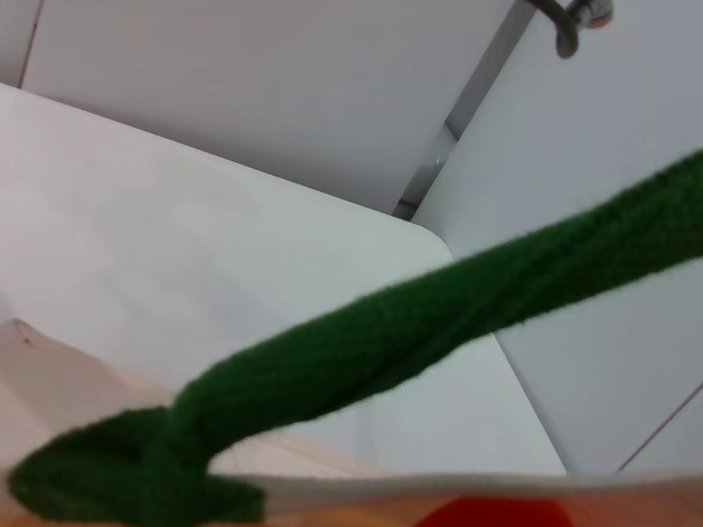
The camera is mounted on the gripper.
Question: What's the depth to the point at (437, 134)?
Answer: The depth is 741 mm.

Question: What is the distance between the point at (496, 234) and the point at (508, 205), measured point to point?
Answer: Around 30 mm.

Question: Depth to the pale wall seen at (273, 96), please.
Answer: 660 mm.

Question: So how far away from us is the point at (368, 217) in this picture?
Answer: It's roughly 672 mm from the lens.

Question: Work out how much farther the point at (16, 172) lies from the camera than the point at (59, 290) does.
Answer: Roughly 66 mm farther from the camera.

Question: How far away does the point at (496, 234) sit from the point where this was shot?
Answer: I'd estimate 643 mm.

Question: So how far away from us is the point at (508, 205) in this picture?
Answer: 636 mm from the camera.

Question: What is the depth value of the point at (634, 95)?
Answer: It's roughly 520 mm from the lens.

